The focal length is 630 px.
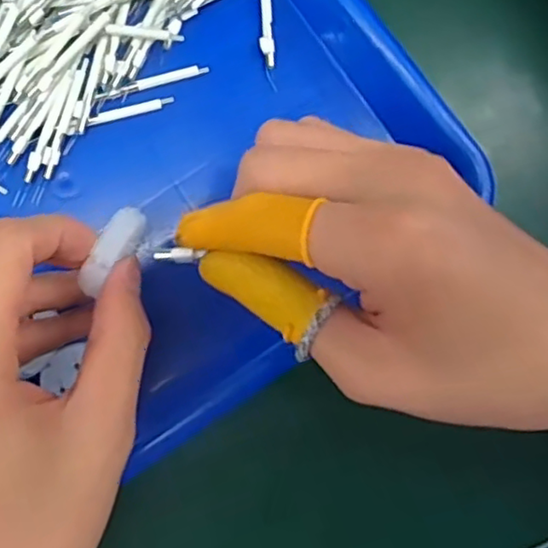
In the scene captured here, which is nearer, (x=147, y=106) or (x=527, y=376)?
(x=527, y=376)

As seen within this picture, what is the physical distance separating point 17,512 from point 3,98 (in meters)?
0.180

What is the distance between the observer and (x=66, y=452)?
0.193 meters

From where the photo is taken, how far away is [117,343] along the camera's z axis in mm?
211

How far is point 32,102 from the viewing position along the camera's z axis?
10.70 inches

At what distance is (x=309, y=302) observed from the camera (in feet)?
0.704

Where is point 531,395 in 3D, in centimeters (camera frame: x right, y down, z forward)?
(7.1, 3.2, 21.0)

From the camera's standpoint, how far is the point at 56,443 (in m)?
0.190

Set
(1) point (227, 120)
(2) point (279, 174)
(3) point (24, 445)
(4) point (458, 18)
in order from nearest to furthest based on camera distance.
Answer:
(3) point (24, 445) < (2) point (279, 174) < (1) point (227, 120) < (4) point (458, 18)

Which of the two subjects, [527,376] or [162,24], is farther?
[162,24]

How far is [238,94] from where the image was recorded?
0.986 feet

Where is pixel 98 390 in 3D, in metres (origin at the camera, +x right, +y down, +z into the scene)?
(-0.058, 0.037, 0.204)

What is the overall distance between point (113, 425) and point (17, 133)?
14.7 cm

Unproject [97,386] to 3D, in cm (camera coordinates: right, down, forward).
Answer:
(-5.8, 3.6, 20.5)

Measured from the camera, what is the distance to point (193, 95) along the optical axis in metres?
0.295

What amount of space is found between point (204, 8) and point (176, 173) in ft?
0.273

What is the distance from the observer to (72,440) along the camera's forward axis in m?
0.195

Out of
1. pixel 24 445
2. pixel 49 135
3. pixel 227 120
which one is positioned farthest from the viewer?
pixel 227 120

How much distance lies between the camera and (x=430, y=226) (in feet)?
0.611

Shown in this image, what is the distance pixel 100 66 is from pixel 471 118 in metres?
0.191

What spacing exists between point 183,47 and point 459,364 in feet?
0.613

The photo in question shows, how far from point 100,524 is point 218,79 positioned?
0.198 metres

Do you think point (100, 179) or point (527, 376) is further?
point (100, 179)
